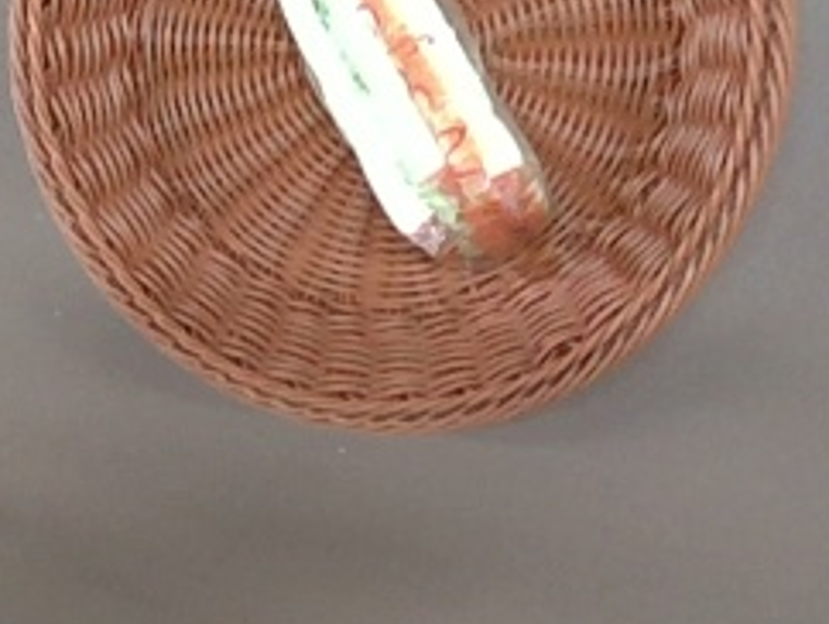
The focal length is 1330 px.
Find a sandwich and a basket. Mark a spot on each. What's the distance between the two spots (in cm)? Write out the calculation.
Sandwich: at (405, 77), depth ≈ 46.2 cm
Basket: at (155, 145), depth ≈ 55.9 cm
Difference across the image ≈ 10.0 cm
Depth difference = 55.9 - 46.2 = 9.7 cm
Distance = √(difference across the image² + depth difference²) = √(10.0² + 9.7²) = 13.9 cm
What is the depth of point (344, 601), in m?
0.63
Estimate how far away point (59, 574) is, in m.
0.65
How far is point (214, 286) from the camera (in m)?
0.56
